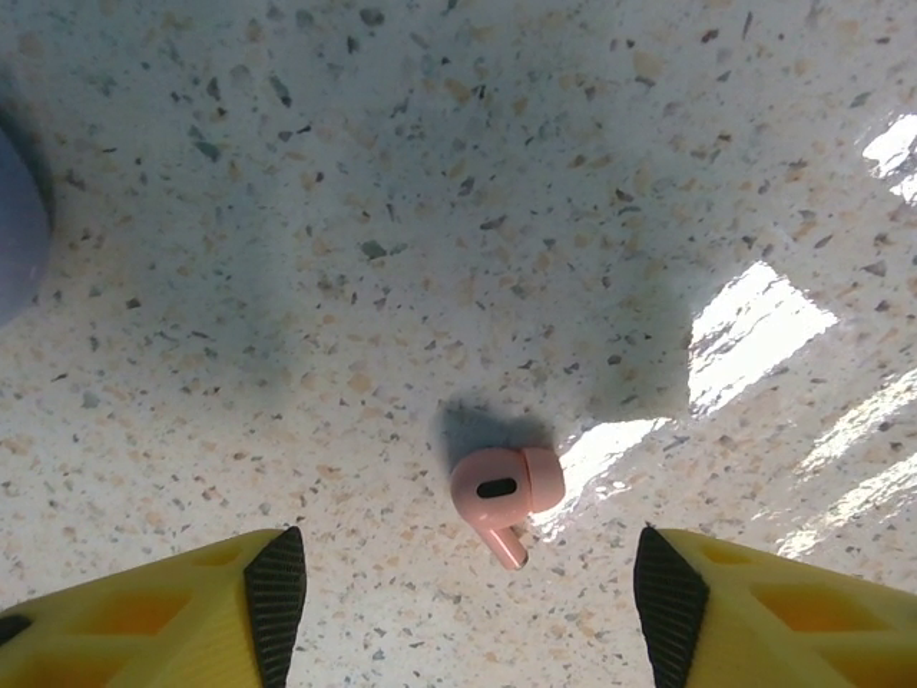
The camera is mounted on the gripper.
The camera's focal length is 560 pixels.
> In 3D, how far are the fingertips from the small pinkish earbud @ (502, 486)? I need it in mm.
16
